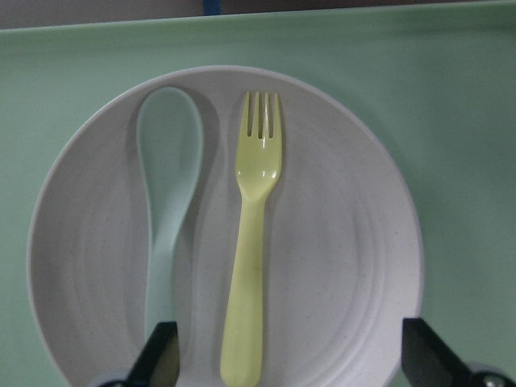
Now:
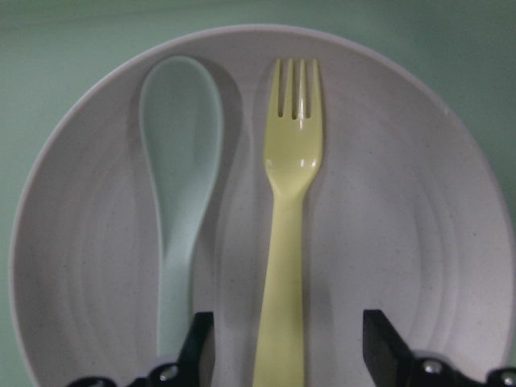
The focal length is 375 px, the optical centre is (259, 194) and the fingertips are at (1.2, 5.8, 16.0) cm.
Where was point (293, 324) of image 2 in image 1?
[254, 302]
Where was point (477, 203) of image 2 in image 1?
[397, 209]
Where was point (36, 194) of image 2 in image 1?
[52, 193]
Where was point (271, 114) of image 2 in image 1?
[242, 133]
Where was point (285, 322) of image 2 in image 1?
[248, 299]
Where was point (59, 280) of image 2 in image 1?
[66, 263]
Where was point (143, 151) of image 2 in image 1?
[139, 160]
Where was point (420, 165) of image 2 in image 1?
[357, 178]
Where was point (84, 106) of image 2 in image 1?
[93, 123]
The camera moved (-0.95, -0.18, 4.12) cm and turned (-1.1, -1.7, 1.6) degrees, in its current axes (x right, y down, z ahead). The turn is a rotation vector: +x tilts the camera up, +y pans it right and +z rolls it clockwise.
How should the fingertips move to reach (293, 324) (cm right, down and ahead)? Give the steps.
In image 1: (254, 302)
Lens distortion: small
With the camera's turn undone = (254, 302) rotated by (1.1, 1.7, -1.6) degrees = (268, 294)
Disparity in y = 294 − 324 = -30 px
Pixels from centre = 294 − 194 = 100 px
Depth = (focal length × move down − pixels from centre × move ahead) ÷ disparity = (375 × (-0.18) − 100 × 4.12) ÷ (-30) = (-67.5 − 412) ÷ (-30) = -479.5 ÷ (-30) = 16.0 cm
Right of the camera = (x − centre x) × depth ÷ focal length = (293 − 259) × 16.0 ÷ 375 = 1.5 cm
Down from the camera = (y − centre y) × depth ÷ focal length = (324 − 194) × 16.0 ÷ 375 = 5.5 cm
From the fingertips = (right, down, depth) − fingertips = (1.5, 5.5, 16.0) − (1.2, 5.8, 16.0) = (0.3, -0.3, 0.0) cm
If I closed now, would that point be between the fingertips? yes
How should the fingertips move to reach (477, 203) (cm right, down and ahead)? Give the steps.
In image 1: (397, 209)
Lens distortion: small
With the camera's turn undone = (397, 209) rotated by (1.1, 1.7, -1.6) degrees = (410, 198)
Disparity in x = 410 − 477 = -67 px
Pixels from centre = 410 − 259 = 151 px
Depth = (focal length × move right − pixels from centre × move ahead) ÷ disparity = (375 × (-0.95) − 151 × 4.12) ÷ (-67) = (-356.25 − 622.12) ÷ (-67) = -978.37 ÷ (-67) = 14.6 cm
Right of the camera = (x − centre x) × depth ÷ focal length = (477 − 259) × 14.6 ÷ 375 = 8.5 cm
Down from the camera = (y − centre y) × depth ÷ focal length = (203 − 194) × 14.6 ÷ 375 = 0.4 cm
From the fingertips = (right, down, depth) − fingertips = (8.5, 0.4, 14.6) − (1.2, 5.8, 16.0) = (7.3, -5.4, -1.4) cm
If I closed now, would that point be between the fingertips? no
